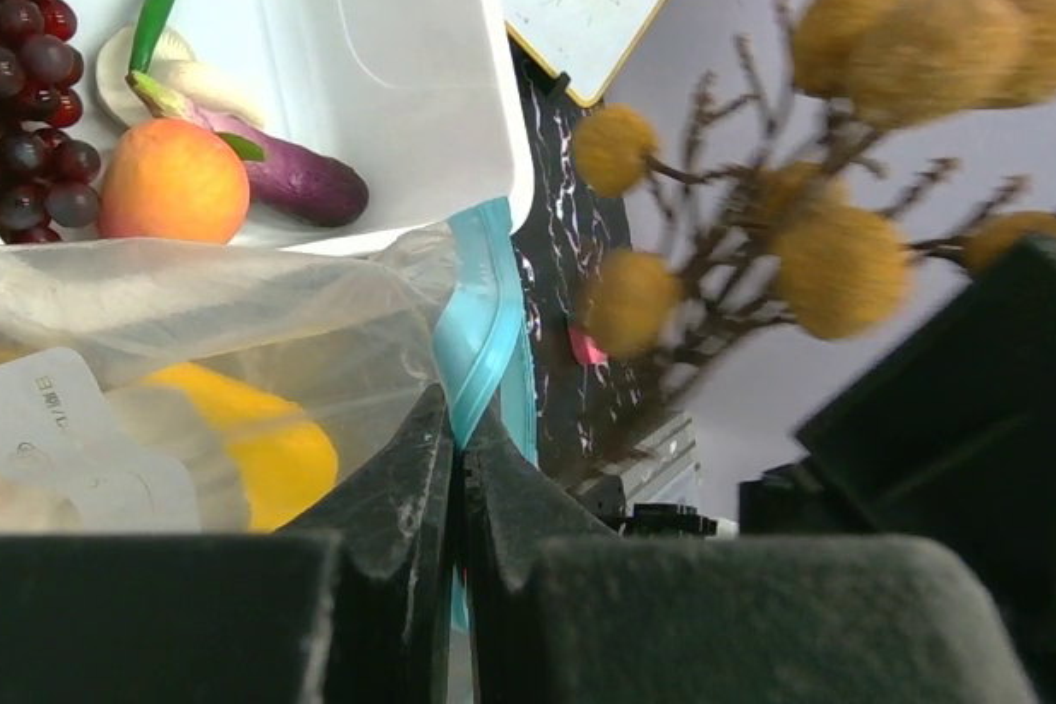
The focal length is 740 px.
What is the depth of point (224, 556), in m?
0.034
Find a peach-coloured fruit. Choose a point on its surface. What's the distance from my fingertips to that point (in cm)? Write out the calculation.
Where the fingertips would meet: pixel (456, 394), depth ≈ 14.9 cm
Peach-coloured fruit: pixel (175, 183), depth ≈ 34.2 cm
Ahead = object depth − fingertip depth = 34.2 − 14.9 = 19.3 cm
Right of the fingertips ≈ -13.4 cm
Down from the fingertips ≈ -7.3 cm
Total distance = √(ahead² + right² + down²) = √(19.3² + (-13.4)² + (-7.3)²) = 24.6 cm
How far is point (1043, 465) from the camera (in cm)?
13.8
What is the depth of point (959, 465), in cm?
15.3
